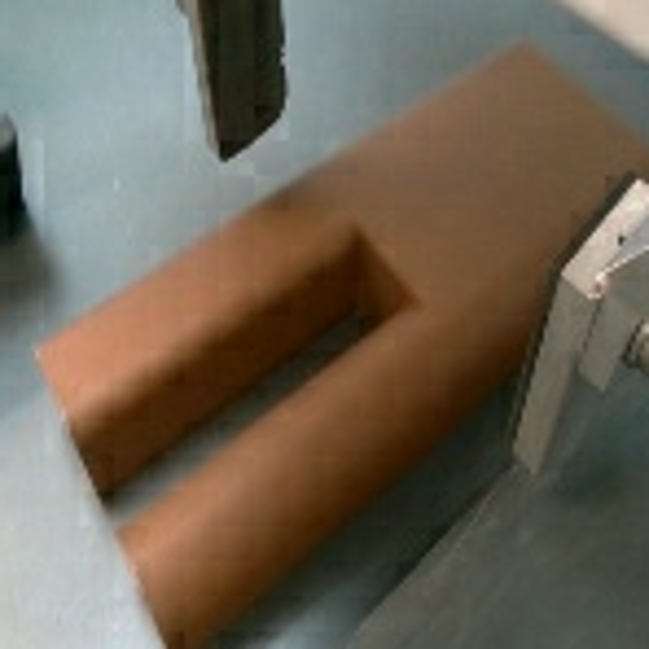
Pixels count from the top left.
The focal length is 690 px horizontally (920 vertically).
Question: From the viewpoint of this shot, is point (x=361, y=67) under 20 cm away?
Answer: no

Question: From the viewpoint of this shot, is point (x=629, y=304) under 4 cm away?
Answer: no

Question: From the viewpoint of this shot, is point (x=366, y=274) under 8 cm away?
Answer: no

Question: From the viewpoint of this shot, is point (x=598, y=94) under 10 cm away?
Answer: no

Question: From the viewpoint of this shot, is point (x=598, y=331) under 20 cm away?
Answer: yes

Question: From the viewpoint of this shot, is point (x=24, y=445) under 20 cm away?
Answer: yes

